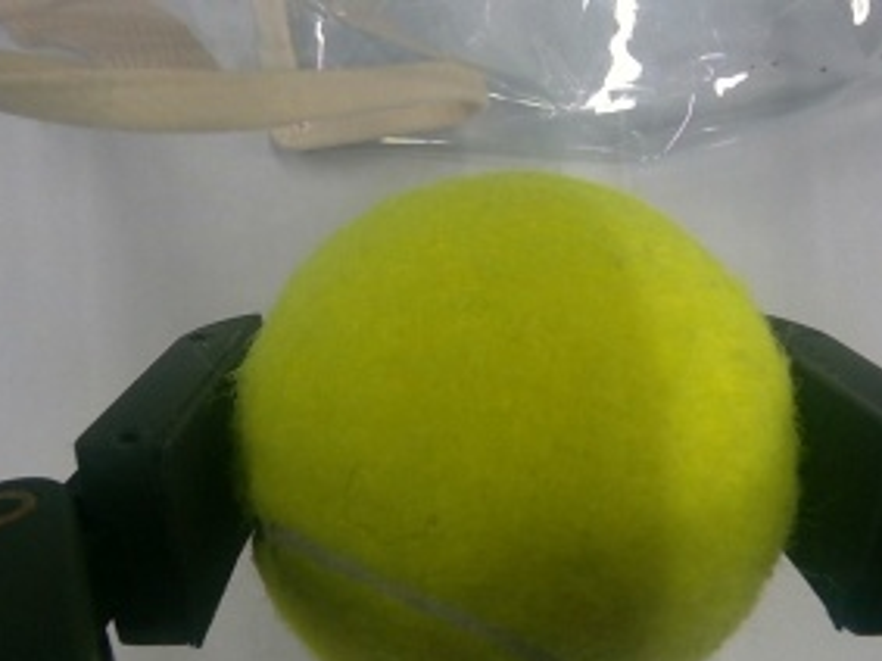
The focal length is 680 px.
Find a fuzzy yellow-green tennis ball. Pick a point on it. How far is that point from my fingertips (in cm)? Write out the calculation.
Where the fingertips would meet: pixel (501, 413), depth ≈ 11.2 cm
Fuzzy yellow-green tennis ball: pixel (518, 441), depth ≈ 7.0 cm
Ahead = object depth − fingertip depth = 7.0 − 11.2 = -4.2 cm
Right of the fingertips ≈ -0.1 cm
Down from the fingertips ≈ 0.0 cm
Distance = √(ahead² + right² + down²) = √((-4.2)² + (-0.1)² + 0.0²) = 4.2 cm
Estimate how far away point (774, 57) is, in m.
0.21
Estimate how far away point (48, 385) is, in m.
0.23
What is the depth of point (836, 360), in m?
0.09
